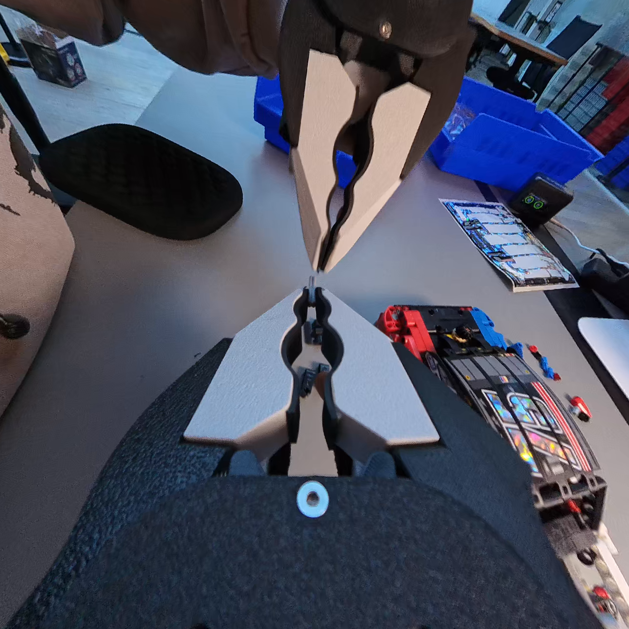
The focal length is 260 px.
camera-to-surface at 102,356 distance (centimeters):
18.8
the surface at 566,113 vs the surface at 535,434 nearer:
surface at 535,434
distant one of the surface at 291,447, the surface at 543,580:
surface at 291,447
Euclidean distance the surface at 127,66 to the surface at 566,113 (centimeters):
553.0
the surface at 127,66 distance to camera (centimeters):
180.8
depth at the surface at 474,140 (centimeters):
45.8
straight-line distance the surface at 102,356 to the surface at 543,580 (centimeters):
23.8
